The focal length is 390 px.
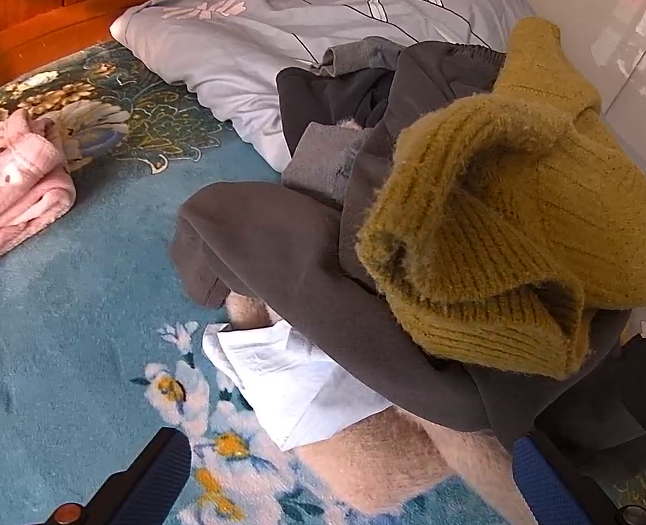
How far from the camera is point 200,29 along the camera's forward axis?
51.7 centimetres

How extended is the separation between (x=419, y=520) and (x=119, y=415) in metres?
0.242

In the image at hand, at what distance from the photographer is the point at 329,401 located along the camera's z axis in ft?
0.688

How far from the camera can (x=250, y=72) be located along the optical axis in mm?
478

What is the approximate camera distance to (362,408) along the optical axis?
8.14 inches

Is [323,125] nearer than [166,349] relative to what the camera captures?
No

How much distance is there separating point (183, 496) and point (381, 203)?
0.245 m

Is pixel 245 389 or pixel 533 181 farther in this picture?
pixel 245 389

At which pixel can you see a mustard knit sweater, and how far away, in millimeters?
(519, 239), 126 millimeters

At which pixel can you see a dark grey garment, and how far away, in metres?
(304,264), 0.235 metres

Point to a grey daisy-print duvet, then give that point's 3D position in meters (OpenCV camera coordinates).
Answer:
(342, 4), at (0.027, -0.489, 0.612)

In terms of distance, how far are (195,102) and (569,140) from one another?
1.692 ft

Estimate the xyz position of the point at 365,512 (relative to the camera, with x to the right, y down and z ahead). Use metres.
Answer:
(0.027, 0.170, 0.225)

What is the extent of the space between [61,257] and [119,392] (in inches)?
6.41

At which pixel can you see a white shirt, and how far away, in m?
[290,383], 0.227 m

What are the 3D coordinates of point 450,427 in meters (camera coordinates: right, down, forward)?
(0.074, 0.095, 0.203)

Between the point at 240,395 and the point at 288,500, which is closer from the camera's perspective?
the point at 288,500

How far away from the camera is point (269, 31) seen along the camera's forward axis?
1.857 ft

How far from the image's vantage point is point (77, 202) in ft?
1.225

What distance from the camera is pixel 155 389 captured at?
0.889 ft

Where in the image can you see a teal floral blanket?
(25,410)

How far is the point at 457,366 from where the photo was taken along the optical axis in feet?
0.594
